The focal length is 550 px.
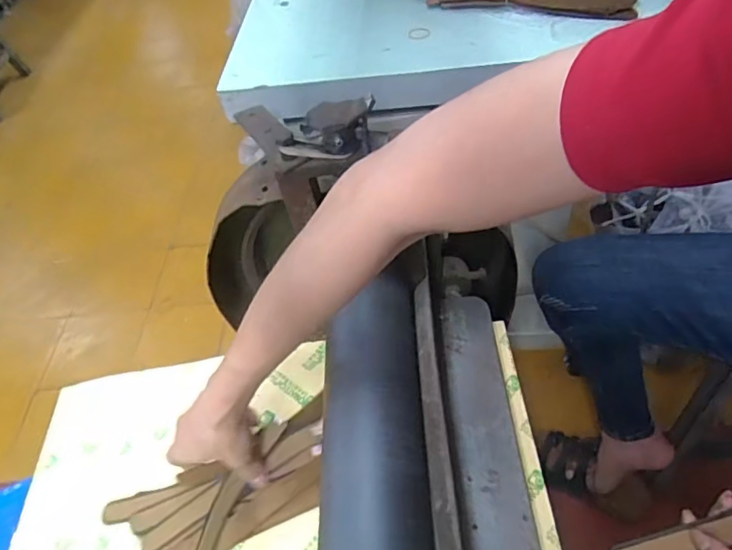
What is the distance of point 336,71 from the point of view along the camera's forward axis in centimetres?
51.5

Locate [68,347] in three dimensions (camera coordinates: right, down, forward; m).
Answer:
(-0.678, 0.165, 1.317)

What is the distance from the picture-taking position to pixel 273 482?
0.532 m

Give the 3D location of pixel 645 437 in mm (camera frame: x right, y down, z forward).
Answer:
(417, 242, 792)

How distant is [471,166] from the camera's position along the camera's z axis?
0.264 m

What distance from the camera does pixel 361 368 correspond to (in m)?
0.428

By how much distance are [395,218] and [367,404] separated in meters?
0.169

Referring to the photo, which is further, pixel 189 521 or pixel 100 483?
pixel 100 483

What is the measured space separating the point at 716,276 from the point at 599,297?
0.114 m

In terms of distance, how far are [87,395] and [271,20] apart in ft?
1.596

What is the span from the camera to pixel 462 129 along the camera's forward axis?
26.5cm

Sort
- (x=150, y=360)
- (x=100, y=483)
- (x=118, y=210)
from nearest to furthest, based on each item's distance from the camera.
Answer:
(x=100, y=483), (x=150, y=360), (x=118, y=210)

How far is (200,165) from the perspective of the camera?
160.3cm

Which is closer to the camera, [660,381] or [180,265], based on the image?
[660,381]

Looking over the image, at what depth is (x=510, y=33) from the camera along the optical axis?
1.708 feet

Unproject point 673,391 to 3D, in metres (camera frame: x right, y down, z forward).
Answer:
(0.587, 0.222, 1.007)

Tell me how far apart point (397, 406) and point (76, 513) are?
38.8cm

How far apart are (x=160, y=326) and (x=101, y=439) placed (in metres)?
0.710

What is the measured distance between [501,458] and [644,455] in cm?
49.8

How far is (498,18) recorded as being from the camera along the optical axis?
530 mm

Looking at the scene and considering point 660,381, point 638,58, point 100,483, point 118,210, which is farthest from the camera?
point 118,210

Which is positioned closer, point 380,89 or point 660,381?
point 380,89

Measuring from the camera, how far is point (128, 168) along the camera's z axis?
5.258 feet
